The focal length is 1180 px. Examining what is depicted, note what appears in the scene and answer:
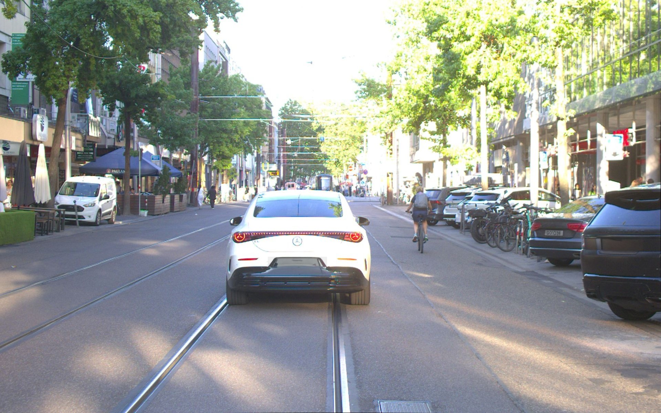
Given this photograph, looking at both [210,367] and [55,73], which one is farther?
[55,73]

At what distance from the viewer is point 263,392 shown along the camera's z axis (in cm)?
884

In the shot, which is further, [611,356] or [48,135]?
[48,135]

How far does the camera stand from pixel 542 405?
852cm

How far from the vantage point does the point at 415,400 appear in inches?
337

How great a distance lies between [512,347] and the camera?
1170 cm

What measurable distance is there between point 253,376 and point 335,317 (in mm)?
4423

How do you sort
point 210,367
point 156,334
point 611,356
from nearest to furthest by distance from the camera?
point 210,367 → point 611,356 → point 156,334

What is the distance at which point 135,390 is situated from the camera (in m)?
8.92

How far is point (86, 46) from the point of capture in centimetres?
4171

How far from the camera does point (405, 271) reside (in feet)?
70.5

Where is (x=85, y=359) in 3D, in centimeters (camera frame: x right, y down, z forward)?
(-213, 137, 1037)

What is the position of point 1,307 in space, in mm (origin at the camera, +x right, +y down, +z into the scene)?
(-4111, 1309, 14847)

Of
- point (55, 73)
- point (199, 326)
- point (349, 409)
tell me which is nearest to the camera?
point (349, 409)

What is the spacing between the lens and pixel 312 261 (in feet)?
45.3

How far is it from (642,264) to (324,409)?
631 centimetres

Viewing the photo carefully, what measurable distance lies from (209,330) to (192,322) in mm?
1026

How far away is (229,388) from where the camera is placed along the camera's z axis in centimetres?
886

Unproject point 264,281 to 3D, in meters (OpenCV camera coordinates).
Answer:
(-0.75, 0.92, 13.81)

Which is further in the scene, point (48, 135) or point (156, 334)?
point (48, 135)

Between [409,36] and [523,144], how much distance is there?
8.33 meters

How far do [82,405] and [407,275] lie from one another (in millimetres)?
12714

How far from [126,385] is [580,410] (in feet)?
11.3
